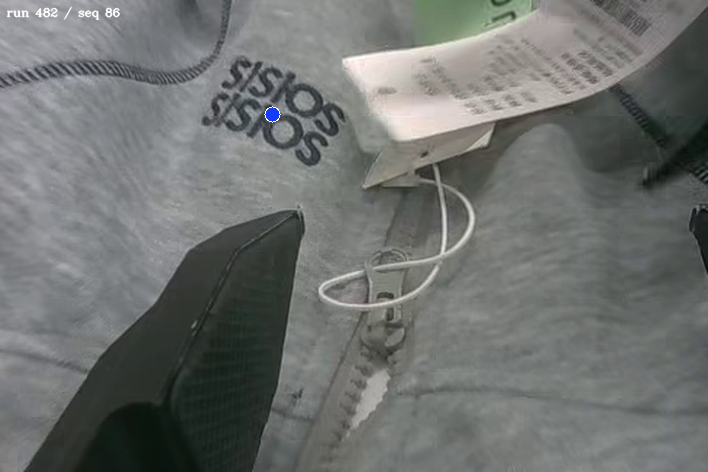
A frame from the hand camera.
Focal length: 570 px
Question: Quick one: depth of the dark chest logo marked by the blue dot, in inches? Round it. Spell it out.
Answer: six inches

